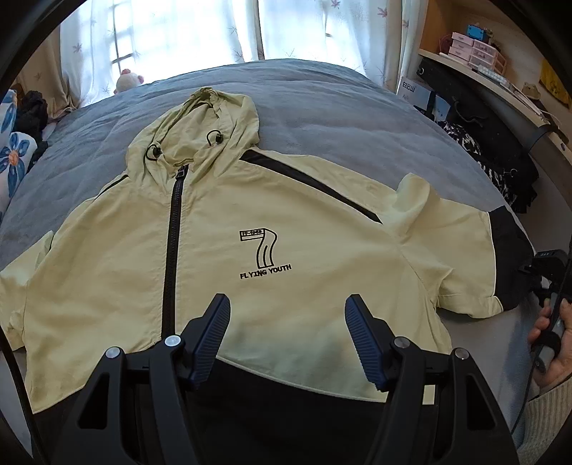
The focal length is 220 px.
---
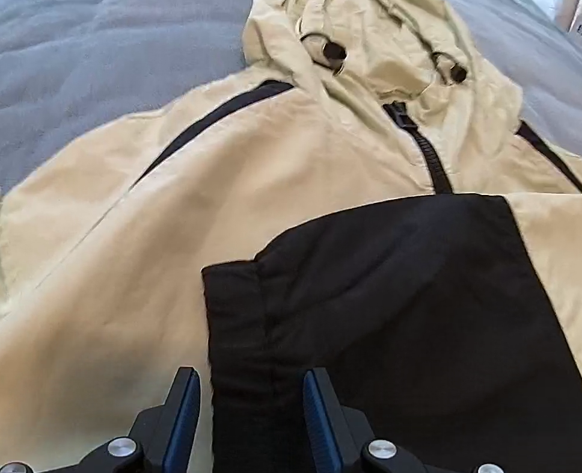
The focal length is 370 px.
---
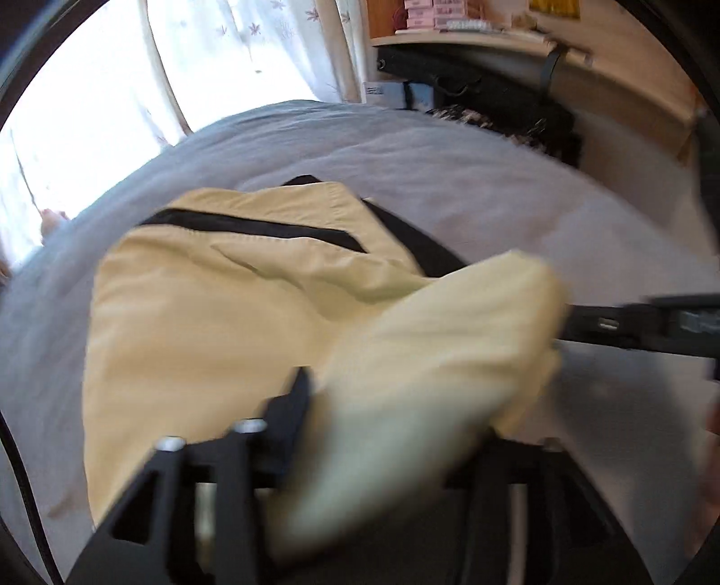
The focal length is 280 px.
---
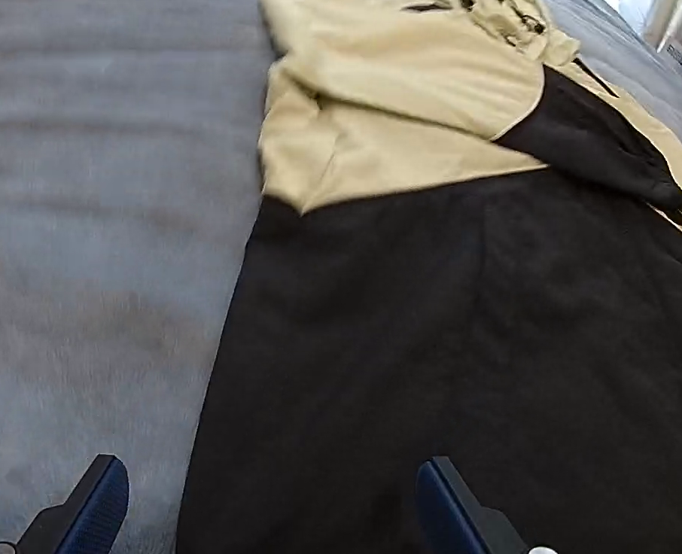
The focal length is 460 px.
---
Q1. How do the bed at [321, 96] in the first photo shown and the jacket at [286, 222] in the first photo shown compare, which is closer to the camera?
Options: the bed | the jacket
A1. the jacket

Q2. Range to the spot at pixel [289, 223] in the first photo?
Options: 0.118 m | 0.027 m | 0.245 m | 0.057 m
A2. 0.245 m

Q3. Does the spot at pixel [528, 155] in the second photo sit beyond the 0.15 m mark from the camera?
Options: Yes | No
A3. Yes

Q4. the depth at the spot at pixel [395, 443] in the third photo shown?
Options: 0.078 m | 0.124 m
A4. 0.078 m

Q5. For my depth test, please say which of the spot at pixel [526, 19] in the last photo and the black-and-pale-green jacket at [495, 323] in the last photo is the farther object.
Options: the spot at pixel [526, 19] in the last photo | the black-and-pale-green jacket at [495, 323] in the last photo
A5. the spot at pixel [526, 19] in the last photo

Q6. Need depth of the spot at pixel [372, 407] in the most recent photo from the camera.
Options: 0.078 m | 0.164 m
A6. 0.164 m

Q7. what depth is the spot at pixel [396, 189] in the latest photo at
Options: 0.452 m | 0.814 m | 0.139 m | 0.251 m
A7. 0.251 m

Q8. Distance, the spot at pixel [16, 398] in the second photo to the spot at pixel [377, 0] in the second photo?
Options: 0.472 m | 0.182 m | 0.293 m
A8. 0.472 m

